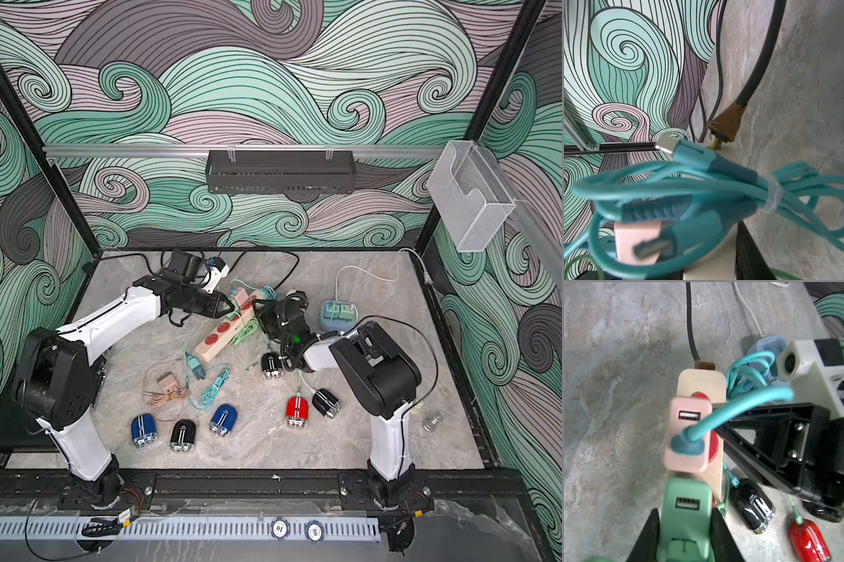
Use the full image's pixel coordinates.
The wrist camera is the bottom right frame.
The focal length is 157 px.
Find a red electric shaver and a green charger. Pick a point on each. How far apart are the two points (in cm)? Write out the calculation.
Red electric shaver: pixel (809, 541), depth ≈ 25.8 cm
Green charger: pixel (686, 514), depth ≈ 8.0 cm
Gap in the image plane ≈ 24.7 cm
Depth gap = 25.8 − 8.0 = 17.8 cm
Distance = √(gap in the image plane² + depth gap²) = √(24.7² + 17.8²) = 30.4 cm
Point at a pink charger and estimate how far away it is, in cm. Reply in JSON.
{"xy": [687, 462], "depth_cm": 8.5}
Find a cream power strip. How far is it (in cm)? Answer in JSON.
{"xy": [702, 381], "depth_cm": 14.3}
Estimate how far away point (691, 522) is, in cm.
7.9
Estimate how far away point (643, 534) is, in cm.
7.2
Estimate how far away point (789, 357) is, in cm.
16.7
